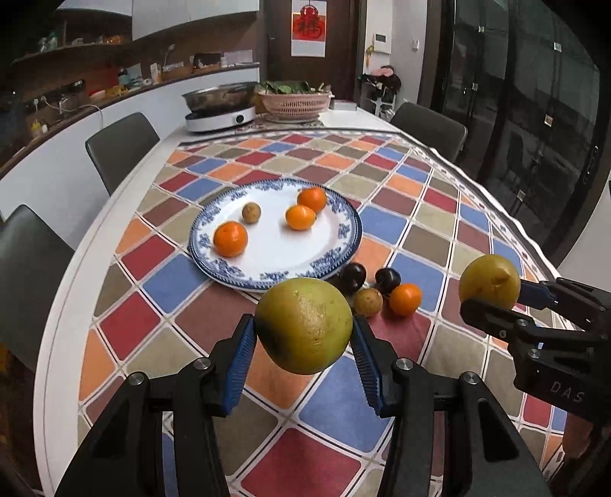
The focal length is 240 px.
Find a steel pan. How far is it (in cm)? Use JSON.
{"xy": [219, 97], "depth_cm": 55.4}
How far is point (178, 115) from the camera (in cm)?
140.7
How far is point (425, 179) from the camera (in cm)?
43.1
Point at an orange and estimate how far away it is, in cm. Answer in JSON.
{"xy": [406, 299], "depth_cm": 20.2}
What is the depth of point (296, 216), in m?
0.28
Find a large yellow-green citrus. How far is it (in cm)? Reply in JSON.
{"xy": [306, 317], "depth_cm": 8.8}
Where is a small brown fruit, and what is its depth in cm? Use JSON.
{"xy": [251, 212], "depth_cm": 29.0}
